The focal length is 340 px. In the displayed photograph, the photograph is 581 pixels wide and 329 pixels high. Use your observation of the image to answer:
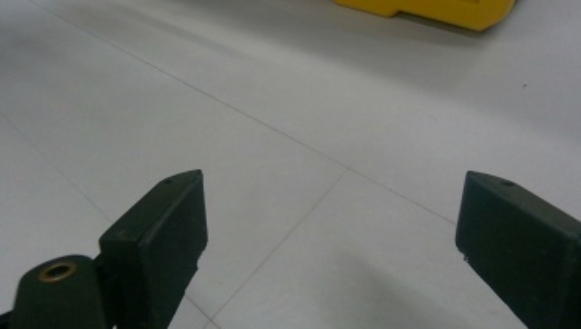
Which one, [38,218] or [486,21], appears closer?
[38,218]

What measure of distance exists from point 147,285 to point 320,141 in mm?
133

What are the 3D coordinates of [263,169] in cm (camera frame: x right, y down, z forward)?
(-1.4, 0.3, 17.9)

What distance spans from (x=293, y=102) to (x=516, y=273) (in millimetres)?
160

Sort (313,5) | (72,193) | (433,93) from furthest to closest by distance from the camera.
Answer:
(313,5)
(433,93)
(72,193)

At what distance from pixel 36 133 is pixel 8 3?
229mm

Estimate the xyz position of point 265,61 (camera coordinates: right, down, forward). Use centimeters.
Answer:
(-1.8, -7.2, 24.3)

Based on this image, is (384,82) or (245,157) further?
(384,82)

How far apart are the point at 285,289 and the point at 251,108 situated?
0.379ft

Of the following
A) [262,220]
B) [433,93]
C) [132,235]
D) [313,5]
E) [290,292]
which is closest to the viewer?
[132,235]

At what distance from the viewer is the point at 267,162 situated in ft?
0.597

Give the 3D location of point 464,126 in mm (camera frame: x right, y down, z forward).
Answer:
(95, -21, 184)

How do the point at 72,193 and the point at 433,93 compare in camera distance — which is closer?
the point at 72,193

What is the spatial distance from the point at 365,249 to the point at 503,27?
0.205 metres

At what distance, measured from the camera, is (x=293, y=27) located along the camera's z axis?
27.0cm

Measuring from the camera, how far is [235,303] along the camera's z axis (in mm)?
135

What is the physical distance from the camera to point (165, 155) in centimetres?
19.3

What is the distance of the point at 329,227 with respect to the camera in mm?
153

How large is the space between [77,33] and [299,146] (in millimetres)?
242

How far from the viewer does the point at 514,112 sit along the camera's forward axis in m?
0.187

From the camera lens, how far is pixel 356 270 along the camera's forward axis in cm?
13.9

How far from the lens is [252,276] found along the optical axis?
142 mm

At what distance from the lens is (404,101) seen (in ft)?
0.662
